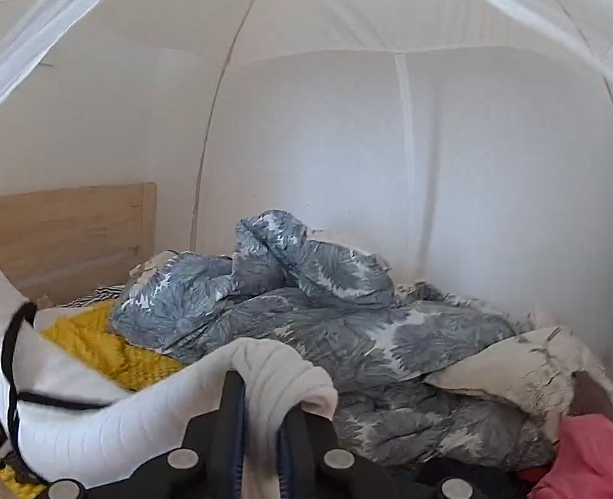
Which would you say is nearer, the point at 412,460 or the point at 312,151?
the point at 412,460

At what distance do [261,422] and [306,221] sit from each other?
134.3 cm

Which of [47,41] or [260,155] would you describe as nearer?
[47,41]

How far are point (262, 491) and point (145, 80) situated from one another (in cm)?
178.0

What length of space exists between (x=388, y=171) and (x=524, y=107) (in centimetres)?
57.7

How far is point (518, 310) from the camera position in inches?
49.64

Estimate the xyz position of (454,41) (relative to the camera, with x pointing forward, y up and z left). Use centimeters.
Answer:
(85.3, 54.7, -40.1)

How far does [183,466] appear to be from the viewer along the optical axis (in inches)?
2.71

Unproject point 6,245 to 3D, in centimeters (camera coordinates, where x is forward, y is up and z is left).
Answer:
(97.8, 3.4, 96.8)

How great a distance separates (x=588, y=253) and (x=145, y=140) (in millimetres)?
1890

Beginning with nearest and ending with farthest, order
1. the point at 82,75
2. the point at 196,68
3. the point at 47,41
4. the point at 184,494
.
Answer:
the point at 184,494
the point at 47,41
the point at 82,75
the point at 196,68

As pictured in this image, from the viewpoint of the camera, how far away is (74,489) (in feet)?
0.185

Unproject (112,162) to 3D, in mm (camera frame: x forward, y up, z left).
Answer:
(1434, 380, 795)

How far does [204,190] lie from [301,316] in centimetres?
95.1

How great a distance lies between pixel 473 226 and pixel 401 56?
64.5 cm

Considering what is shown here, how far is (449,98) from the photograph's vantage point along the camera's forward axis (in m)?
1.233

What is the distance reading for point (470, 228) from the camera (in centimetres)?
128.5

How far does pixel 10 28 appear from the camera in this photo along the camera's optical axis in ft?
1.163

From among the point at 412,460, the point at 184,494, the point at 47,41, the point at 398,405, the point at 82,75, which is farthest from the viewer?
the point at 82,75

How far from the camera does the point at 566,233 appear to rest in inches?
46.21

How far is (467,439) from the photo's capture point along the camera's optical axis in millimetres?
570

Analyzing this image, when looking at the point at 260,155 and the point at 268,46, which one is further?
the point at 260,155

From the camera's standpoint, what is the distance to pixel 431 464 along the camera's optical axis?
0.546 meters
